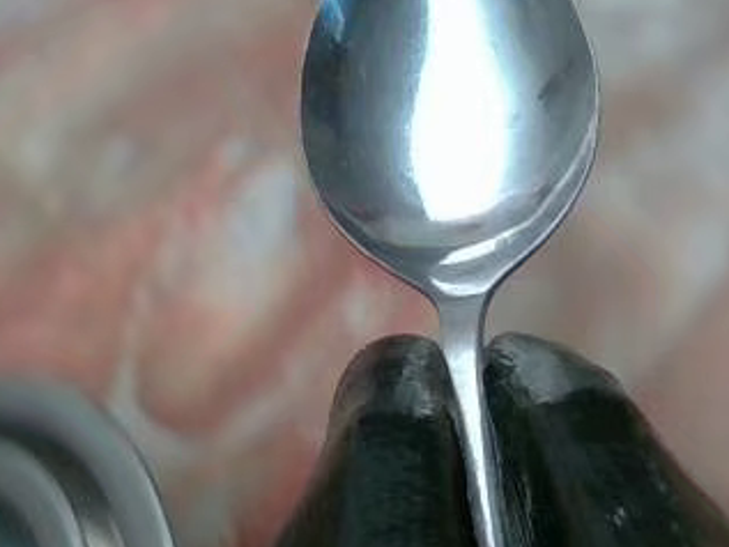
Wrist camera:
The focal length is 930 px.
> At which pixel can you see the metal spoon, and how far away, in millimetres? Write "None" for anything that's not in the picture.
(449, 81), 116 millimetres
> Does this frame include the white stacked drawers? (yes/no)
No
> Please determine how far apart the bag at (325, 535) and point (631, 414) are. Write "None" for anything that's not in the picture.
None
